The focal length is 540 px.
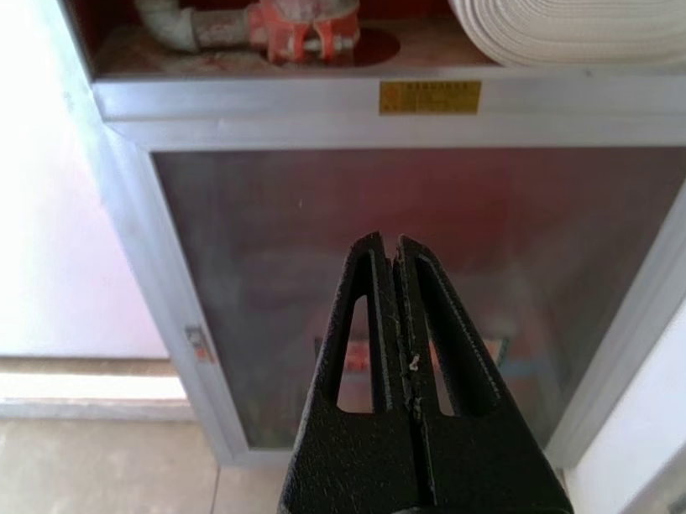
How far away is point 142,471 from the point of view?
1218mm

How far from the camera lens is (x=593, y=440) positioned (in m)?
0.979

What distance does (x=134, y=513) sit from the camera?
1.152 m

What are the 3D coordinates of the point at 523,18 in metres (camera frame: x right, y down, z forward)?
(0.161, -0.213, 0.489)

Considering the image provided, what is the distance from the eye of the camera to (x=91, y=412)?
1.281 metres

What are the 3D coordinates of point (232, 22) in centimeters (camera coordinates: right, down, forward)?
(-10.9, -23.1, 53.9)

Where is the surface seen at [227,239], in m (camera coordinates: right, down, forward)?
(-0.135, -0.021, 0.639)

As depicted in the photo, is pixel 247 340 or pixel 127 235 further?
pixel 247 340

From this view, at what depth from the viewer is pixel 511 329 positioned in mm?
747

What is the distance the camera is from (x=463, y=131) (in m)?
0.525

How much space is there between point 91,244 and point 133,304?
0.545 ft

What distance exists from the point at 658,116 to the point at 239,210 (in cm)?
43.1

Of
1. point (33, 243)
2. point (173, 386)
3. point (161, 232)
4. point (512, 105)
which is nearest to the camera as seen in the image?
point (512, 105)

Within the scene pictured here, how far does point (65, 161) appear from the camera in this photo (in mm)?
828

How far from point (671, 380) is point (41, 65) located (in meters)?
0.945

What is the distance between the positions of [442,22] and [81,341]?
0.965 meters

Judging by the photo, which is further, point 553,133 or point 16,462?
point 16,462

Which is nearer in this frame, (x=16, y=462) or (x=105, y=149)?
(x=105, y=149)

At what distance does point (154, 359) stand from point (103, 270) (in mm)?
283

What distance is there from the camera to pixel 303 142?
1.777 feet

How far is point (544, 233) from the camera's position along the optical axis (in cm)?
62.4

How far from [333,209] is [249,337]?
0.877 feet

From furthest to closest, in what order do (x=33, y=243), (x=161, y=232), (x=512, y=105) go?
(x=33, y=243) → (x=161, y=232) → (x=512, y=105)
